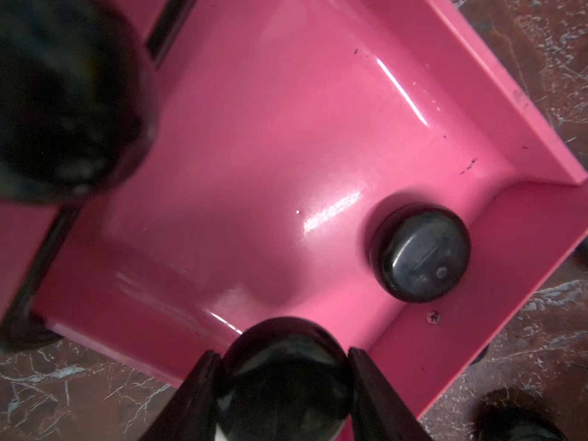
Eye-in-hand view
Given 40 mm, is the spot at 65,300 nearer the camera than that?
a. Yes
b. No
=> b
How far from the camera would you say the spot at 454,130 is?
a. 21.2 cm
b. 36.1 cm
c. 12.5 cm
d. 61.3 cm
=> c
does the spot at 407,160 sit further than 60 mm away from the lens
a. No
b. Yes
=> b
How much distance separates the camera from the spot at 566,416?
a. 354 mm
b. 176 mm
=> b
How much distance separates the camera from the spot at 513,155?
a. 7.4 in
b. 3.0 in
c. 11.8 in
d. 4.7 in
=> d
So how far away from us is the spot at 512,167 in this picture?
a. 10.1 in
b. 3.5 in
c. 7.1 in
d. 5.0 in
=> d
